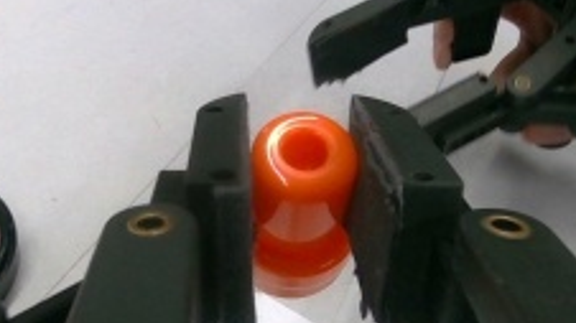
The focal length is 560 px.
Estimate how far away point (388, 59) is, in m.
0.34
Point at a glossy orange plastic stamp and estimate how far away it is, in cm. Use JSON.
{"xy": [302, 146], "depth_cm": 10.3}
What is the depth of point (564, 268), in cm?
6.8
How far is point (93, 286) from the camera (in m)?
0.06
